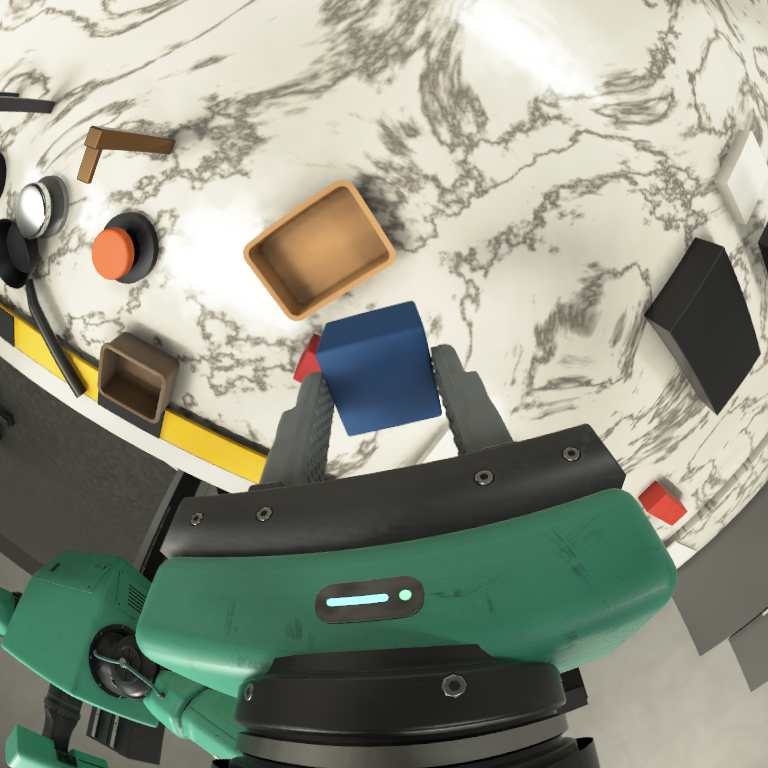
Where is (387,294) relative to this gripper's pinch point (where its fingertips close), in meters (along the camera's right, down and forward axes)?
(0.006, -0.096, 0.212)

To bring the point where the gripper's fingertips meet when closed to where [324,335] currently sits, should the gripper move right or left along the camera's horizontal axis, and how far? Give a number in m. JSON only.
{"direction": "left", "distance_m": 0.028}

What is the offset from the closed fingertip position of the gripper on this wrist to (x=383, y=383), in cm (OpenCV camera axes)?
(0.1, 0.3, -0.5)

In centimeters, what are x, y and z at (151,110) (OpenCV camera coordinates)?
(-26.0, -30.5, 23.8)

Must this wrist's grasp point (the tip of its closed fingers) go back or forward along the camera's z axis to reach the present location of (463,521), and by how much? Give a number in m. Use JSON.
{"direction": "back", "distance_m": 0.103}

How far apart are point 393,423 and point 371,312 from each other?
58 millimetres

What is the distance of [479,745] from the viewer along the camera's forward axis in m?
0.025

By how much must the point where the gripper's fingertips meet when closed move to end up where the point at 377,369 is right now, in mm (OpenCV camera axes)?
(-1, -3, -9)

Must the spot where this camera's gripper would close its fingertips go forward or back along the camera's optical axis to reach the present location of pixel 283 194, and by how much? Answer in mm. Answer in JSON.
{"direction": "forward", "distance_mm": 148}

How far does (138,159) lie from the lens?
267 mm

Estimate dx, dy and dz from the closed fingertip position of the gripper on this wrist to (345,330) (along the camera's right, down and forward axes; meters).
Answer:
(-0.017, -0.022, 0.001)

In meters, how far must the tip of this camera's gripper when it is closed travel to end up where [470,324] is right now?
0.266

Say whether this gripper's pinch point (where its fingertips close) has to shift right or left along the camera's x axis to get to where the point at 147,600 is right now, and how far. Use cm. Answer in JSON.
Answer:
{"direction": "left", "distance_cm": 5.1}

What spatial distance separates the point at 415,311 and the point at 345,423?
2.55 inches

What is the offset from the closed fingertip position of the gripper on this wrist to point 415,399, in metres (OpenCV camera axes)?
(0.017, 0.011, 0.000)

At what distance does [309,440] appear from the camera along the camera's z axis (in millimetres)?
121

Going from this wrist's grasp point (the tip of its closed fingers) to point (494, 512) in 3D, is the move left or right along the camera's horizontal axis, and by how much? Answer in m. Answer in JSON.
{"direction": "right", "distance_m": 0.023}

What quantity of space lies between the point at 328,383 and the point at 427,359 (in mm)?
47

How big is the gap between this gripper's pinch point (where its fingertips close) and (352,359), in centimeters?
1.8

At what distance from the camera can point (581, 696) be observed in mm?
893
